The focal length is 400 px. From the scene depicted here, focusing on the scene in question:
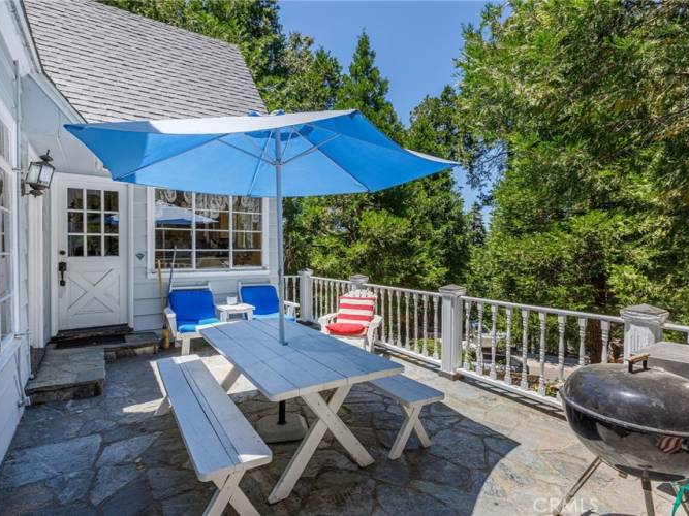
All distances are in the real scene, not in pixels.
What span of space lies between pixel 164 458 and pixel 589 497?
8.76 feet

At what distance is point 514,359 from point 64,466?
8.73 metres

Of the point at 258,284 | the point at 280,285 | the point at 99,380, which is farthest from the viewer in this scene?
the point at 258,284

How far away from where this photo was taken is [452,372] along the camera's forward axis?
13.7 ft

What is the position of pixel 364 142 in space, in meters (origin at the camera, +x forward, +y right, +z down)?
(2.97, 0.15, -0.86)

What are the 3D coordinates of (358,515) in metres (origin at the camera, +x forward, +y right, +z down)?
(2.13, 0.08, 1.39)

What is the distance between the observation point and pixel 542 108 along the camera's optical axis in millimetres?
4725

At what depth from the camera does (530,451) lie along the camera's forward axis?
109 inches

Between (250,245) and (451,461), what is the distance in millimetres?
4885

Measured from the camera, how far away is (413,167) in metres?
3.11

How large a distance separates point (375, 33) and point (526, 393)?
1020cm

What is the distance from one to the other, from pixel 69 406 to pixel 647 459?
4.24 meters

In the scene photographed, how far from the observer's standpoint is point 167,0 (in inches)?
515

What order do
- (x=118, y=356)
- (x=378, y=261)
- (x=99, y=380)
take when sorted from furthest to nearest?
1. (x=378, y=261)
2. (x=118, y=356)
3. (x=99, y=380)

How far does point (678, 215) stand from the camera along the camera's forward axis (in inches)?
183

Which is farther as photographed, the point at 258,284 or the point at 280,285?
the point at 258,284

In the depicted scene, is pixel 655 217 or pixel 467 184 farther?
pixel 467 184

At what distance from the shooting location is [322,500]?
2.25 m

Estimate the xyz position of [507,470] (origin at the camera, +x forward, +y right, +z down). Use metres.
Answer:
(2.55, 1.06, 1.38)

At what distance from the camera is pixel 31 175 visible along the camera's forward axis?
12.6 feet

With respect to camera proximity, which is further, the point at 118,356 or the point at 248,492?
the point at 118,356

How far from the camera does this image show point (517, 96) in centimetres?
503

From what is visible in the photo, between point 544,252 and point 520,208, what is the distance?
1.51 metres
